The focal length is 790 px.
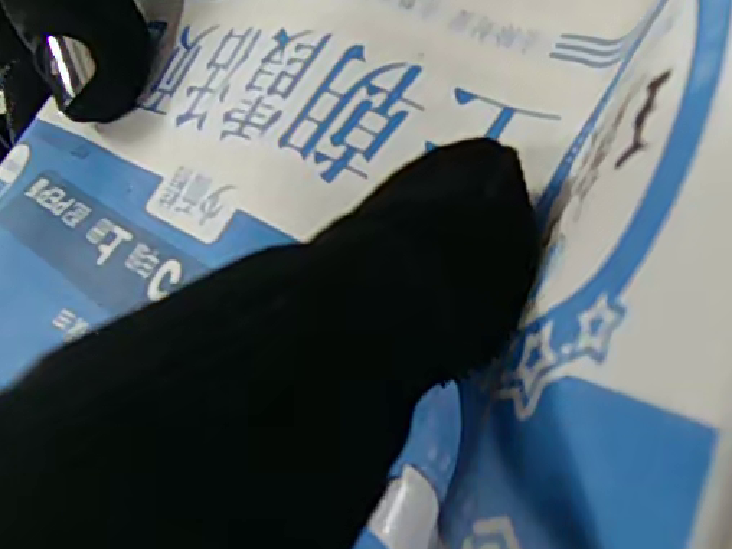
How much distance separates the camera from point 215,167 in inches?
6.04

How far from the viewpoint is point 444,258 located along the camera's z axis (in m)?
0.09

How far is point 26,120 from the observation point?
202 millimetres

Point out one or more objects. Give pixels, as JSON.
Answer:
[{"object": "cover", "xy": [525, 71]}]

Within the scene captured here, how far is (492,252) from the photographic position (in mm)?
92
